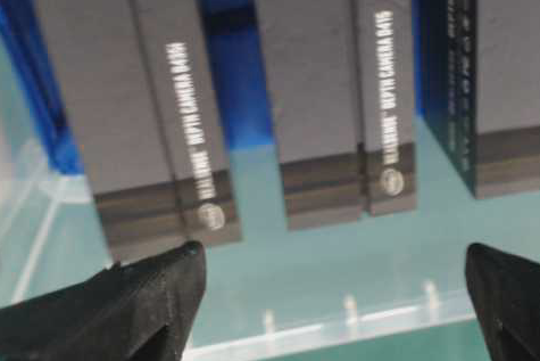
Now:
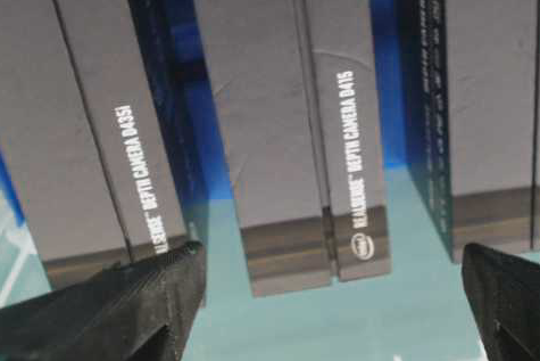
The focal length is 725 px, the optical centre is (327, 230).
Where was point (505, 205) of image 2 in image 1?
[525, 142]
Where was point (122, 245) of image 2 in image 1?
[167, 180]
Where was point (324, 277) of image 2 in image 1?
[355, 212]
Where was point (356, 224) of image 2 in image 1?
[387, 160]
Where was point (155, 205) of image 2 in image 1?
[201, 140]
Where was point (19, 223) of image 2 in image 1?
[52, 170]
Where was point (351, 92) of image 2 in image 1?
[389, 32]
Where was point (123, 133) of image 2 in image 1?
[174, 70]
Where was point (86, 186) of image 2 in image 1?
[137, 121]
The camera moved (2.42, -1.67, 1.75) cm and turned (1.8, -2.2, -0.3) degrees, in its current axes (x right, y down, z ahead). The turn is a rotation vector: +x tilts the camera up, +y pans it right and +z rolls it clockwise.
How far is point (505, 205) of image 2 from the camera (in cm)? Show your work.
In image 1: (525, 142)
Lens distortion: small
Corrected for the turn = (525, 142) rotated by (-1.8, 2.2, 0.3) degrees = (555, 165)
Shift in x = 555 - 505 = 50 px
Pixels from centre = 555 - 327 = 228 px
Depth = (focal length * move right - pixels from centre * move ahead) / shift = (725 * 2.42 - 228 * 1.75) / 50 = (1754.5 - 399) / 50 = 1355.5 / 50 = 27.1 cm
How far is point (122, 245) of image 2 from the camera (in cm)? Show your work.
In image 1: (167, 180)
Lens distortion: small
Corrected for the turn = (167, 180) rotated by (-1.8, 2.2, 0.3) degrees = (196, 202)
Shift in x = 196 - 122 = 74 px
Pixels from centre = 196 - 327 = -131 px
Depth = (focal length * move right - pixels from centre * move ahead) / shift = (725 * 2.42 - (-131) * 1.75) / 74 = (1754.5 - (-229.25)) / 74 = 1983.75 / 74 = 26.8 cm
